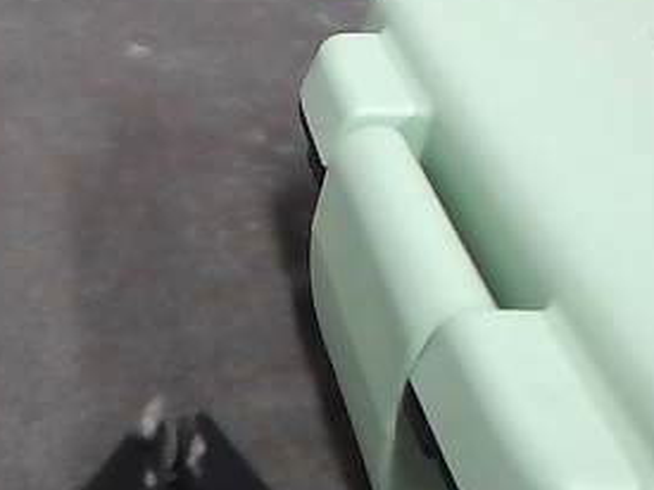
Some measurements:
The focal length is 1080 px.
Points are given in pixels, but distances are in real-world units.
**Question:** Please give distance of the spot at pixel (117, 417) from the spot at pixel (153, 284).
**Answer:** Roughly 5.8 centimeters.

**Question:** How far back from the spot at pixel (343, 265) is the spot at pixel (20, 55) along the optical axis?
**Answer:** About 16.5 centimeters further away.

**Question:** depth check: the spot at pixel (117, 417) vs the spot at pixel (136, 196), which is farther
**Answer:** I'd go with the spot at pixel (136, 196).

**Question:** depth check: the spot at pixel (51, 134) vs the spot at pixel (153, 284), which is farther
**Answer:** Looks like the spot at pixel (51, 134).

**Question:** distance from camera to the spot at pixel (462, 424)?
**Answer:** That's 20.5 centimeters.

